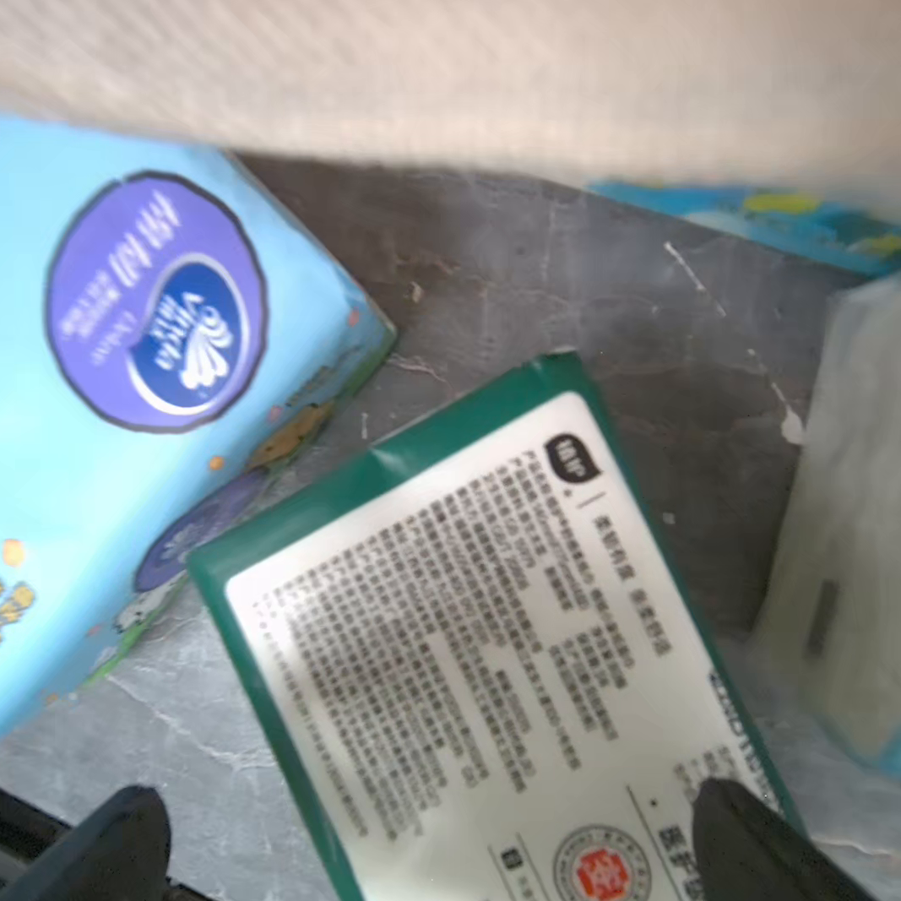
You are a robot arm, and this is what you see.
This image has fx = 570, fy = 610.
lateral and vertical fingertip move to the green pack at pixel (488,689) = 0.010 m to the right; 0.011 m up.
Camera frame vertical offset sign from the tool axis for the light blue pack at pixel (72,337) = Up.
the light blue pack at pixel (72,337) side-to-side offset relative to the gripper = 0.073 m to the left.
